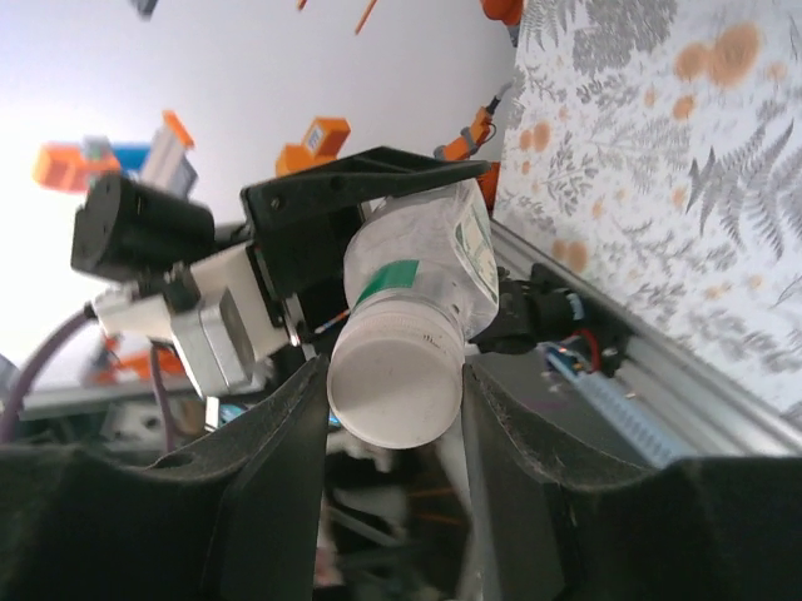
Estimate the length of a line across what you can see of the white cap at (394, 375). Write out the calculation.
Physical span ≈ 4.4 cm
Edge pixels: (390, 448), (400, 299)
Apparent span = √((400 − 390)² + (448 − 299)²) = 149 px
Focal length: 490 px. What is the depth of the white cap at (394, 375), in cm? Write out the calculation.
Distance from the camera = focal length × physical span ÷ apparent span = 490 × 4.4 ÷ 149 = 14.5 cm
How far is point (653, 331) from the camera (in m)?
0.510
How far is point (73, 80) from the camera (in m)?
0.633
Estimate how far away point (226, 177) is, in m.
0.739
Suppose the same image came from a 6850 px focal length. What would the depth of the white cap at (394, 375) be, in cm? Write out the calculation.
Distance from the camera = focal length × physical span ÷ apparent span = 6850 × 4.4 ÷ 149 = 202.3 cm
